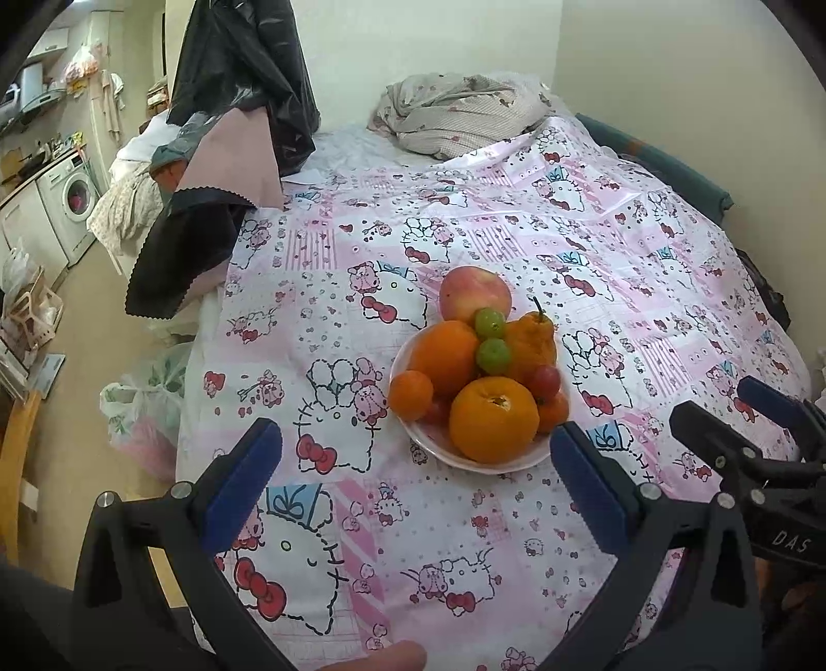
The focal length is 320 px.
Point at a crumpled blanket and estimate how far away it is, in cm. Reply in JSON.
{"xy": [455, 116], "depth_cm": 78.6}
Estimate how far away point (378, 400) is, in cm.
32.2
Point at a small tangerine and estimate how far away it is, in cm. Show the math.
Position in the image: (411, 395)
Opposite edges: (410, 370), (410, 421)
Span in the image = 421 - 370 = 51 px
Physical span ~ 4.5 cm
Distance from the camera = focal length * physical span / span in the image = 320 * 4.5 / 51 = 28.2 cm
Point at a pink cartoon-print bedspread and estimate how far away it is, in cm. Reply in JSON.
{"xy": [594, 248], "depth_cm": 58.0}
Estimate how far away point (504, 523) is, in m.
0.241
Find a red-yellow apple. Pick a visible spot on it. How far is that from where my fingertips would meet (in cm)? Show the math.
Where the fingertips would meet: at (414, 413), depth ~ 13.1 cm
Red-yellow apple: at (475, 296), depth ~ 32.2 cm
Forward = object depth - fingertip depth = 32.2 - 13.1 = 19.1 cm
Right of the fingertips ~ 6.3 cm
Down from the fingertips ~ -7.1 cm
Straight-line distance = sqrt(forward**2 + right**2 + down**2) = sqrt(19.1**2 + 6.3**2 + (-7.1)**2) = 21.3 cm
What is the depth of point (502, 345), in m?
0.284
